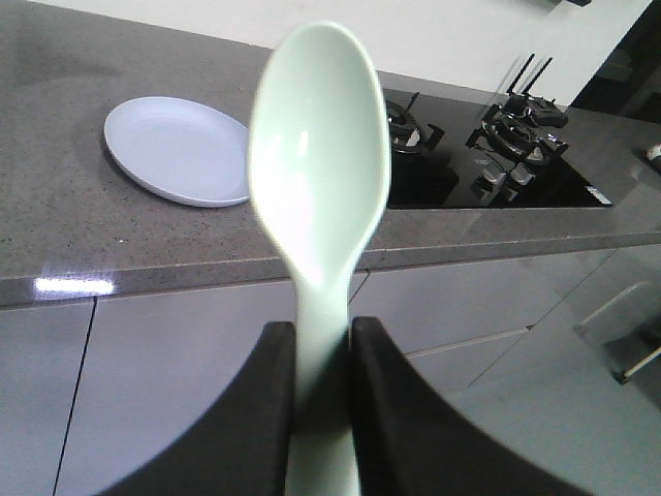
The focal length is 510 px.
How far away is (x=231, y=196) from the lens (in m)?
0.677

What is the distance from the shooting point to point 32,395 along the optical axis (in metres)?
0.642

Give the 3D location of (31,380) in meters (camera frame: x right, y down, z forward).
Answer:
(-0.351, 0.191, 0.619)

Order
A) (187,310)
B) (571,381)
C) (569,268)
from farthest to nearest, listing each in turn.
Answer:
(571,381), (569,268), (187,310)

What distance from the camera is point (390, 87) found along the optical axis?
4.053 ft

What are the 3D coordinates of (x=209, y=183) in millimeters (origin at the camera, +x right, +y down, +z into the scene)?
(-150, -52, 680)

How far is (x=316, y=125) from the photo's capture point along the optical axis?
0.490 ft

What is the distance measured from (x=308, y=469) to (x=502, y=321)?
1.278 m

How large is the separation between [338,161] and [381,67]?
1.211m

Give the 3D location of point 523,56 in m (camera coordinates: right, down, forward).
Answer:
(0.586, -0.485, 1.508)

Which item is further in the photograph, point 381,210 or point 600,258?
point 600,258

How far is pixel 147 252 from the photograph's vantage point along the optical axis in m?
0.565

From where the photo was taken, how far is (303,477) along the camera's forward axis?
11.1 cm

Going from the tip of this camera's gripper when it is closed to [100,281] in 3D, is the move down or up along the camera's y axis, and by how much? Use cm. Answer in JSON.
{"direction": "down", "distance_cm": 3.1}

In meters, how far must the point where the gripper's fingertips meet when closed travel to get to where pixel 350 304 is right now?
0.735

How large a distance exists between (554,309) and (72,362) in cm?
122.2

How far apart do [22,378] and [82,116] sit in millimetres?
339

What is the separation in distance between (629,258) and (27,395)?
53.37 inches

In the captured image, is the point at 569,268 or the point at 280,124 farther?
the point at 569,268

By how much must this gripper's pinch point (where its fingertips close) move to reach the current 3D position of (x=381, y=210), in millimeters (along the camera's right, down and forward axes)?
(16, -33, 17)

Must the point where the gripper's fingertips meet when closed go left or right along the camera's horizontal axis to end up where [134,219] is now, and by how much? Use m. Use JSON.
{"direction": "left", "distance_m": 0.216}

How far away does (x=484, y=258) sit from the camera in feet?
3.094

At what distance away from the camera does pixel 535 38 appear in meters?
1.479

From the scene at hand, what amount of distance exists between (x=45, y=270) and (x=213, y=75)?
0.524 m

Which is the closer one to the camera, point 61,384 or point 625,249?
point 61,384

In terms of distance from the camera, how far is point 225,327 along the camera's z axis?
28.18 inches

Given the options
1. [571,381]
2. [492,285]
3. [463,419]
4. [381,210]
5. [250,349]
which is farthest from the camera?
[571,381]
